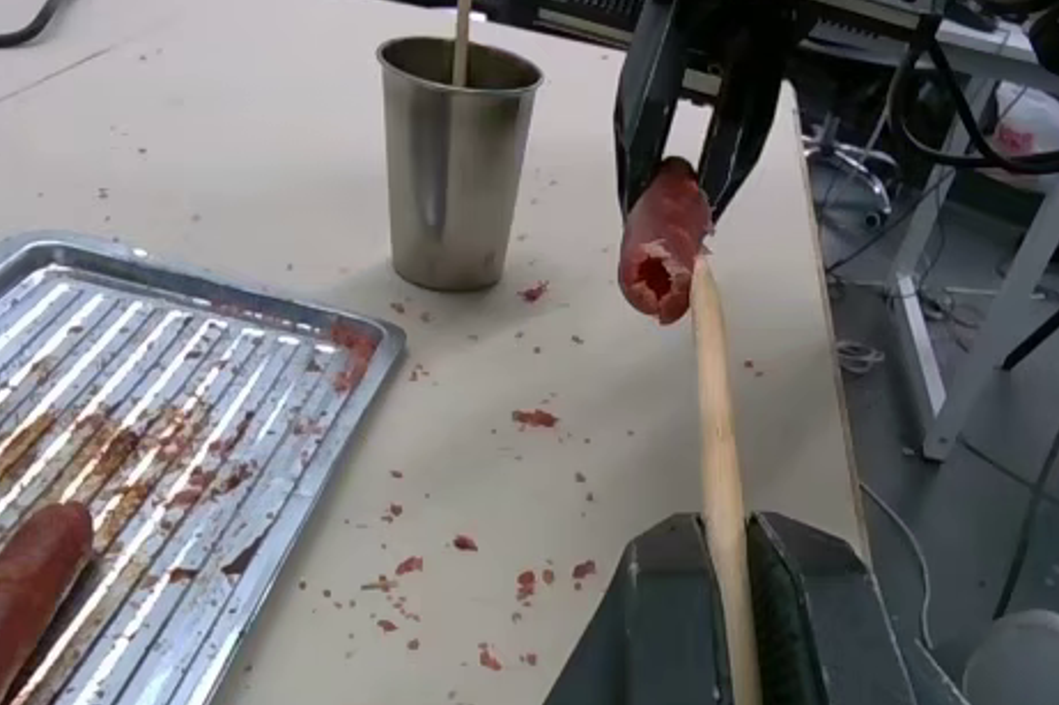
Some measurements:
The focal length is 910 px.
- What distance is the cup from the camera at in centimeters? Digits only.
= 33.4
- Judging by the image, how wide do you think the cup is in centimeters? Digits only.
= 5.2
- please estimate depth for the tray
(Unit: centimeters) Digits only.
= 27.9
